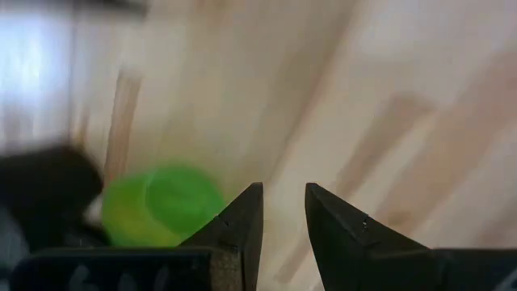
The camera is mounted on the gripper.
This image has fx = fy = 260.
> Before approaching the lime green bowl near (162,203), how far must I move horizontally and vertically to be lined up?
Left 12 cm, down 10 cm.
> Would moving the gripper 40 cm in its pointing direction leave it still before the lime green bowl? Answer yes or no.
No.
